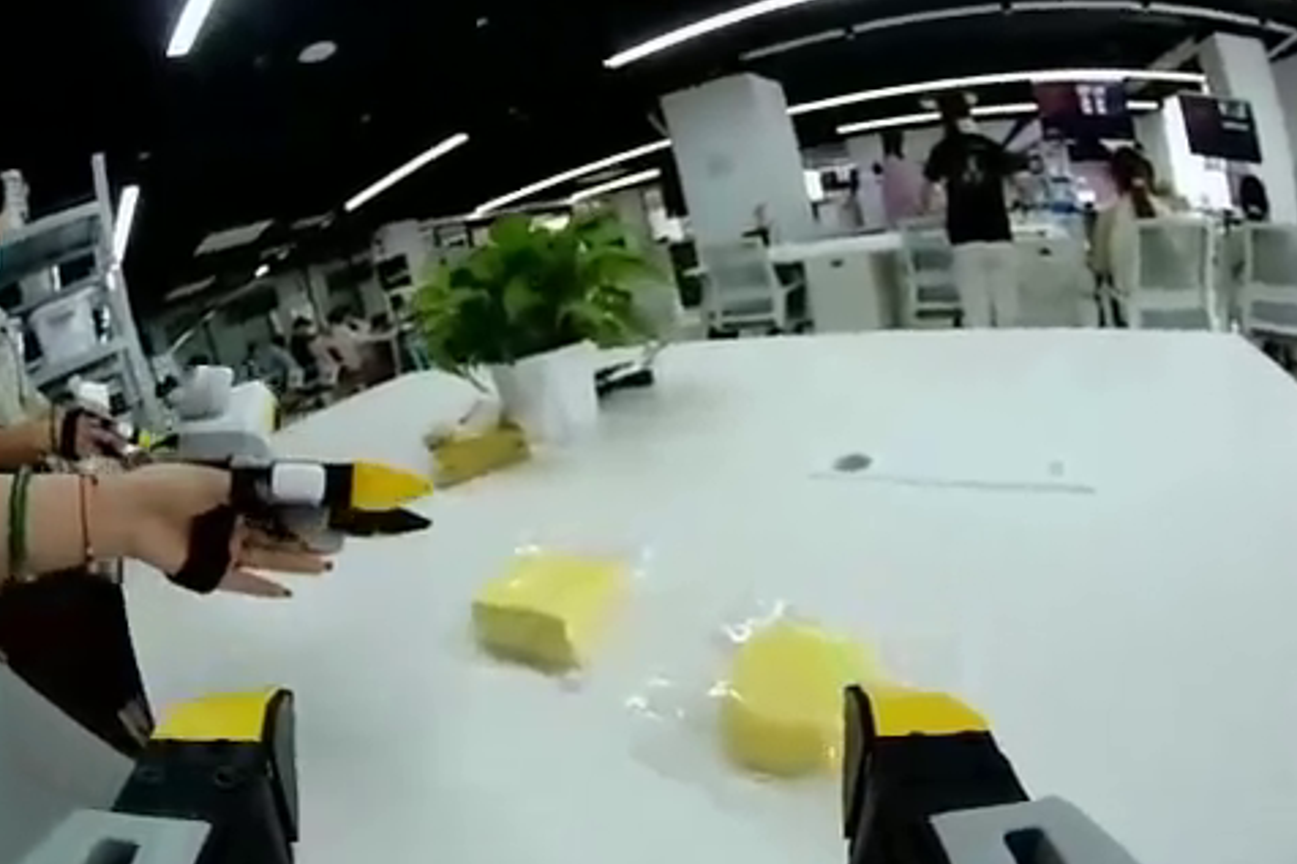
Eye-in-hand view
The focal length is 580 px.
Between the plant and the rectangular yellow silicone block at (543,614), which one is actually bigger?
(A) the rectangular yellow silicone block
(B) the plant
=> B
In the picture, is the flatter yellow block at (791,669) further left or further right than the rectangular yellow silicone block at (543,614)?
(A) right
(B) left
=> A
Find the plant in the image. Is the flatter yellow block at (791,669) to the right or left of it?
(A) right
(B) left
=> A
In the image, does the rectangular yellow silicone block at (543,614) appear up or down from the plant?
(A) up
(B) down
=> B
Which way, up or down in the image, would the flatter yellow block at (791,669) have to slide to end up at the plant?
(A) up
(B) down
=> A
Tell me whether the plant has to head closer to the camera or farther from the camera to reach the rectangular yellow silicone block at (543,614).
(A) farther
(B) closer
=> B
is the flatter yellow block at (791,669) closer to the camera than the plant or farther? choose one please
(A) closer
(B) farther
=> A
